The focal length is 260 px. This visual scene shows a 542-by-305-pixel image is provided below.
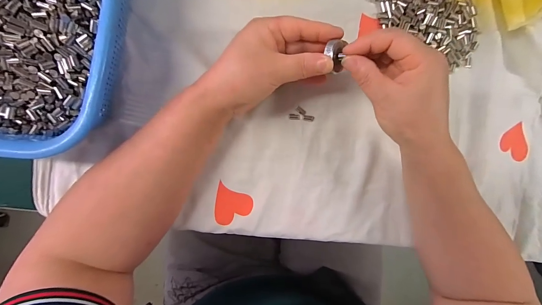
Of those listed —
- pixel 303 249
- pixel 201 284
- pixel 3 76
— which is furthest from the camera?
pixel 303 249

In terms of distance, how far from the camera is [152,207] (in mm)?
225

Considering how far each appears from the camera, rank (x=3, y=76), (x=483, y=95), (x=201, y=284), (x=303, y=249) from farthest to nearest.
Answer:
(x=303, y=249), (x=201, y=284), (x=483, y=95), (x=3, y=76)

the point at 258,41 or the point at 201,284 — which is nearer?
the point at 258,41

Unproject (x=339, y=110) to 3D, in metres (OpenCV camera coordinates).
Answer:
(0.077, -0.047, 0.293)

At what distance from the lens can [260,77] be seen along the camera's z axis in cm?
21.9

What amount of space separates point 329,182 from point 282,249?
285mm

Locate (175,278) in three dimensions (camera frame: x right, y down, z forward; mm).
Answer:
(-158, 209, 433)

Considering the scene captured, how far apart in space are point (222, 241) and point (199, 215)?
0.176 metres

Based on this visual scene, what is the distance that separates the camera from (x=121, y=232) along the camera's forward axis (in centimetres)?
21.5

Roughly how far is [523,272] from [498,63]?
8.87 inches

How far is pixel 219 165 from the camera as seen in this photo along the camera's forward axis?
28.6cm

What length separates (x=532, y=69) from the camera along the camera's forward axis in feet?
0.999

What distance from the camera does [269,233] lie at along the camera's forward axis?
299 mm

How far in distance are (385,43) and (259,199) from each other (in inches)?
7.63

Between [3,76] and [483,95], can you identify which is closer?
[3,76]

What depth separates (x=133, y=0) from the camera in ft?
0.862

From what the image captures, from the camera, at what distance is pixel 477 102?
304 millimetres

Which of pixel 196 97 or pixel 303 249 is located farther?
pixel 303 249

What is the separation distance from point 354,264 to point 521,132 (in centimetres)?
30.9

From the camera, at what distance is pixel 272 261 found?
1.582 feet

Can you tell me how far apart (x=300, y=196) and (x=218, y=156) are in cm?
10.3

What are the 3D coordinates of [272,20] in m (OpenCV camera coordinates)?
(0.001, -0.111, 0.221)
